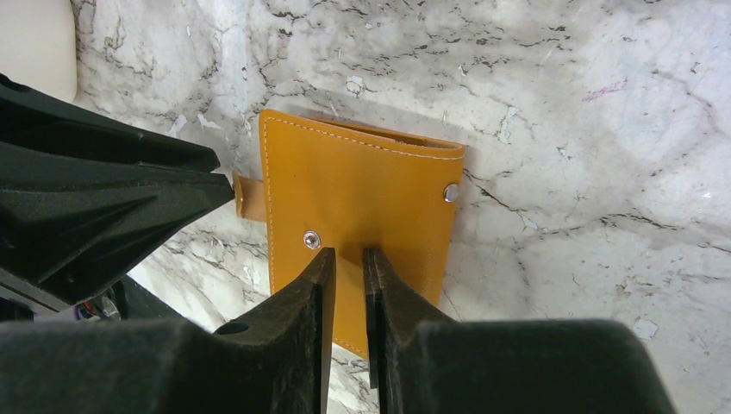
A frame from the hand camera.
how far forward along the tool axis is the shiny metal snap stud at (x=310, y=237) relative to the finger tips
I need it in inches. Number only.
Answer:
0.5
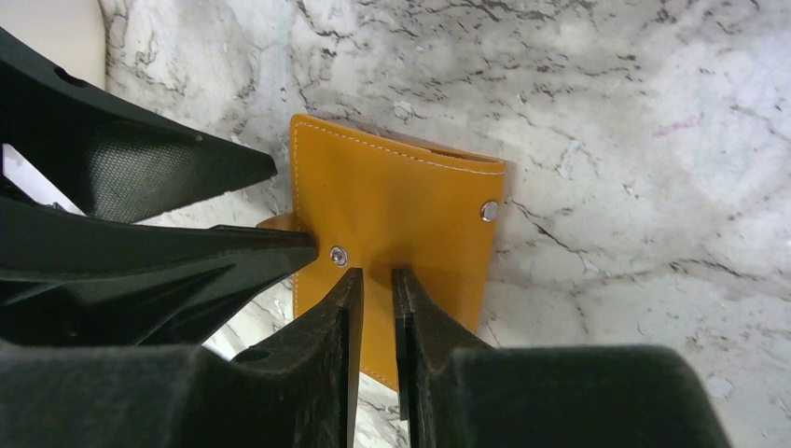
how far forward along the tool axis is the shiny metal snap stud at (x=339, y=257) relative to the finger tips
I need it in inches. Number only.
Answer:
0.5
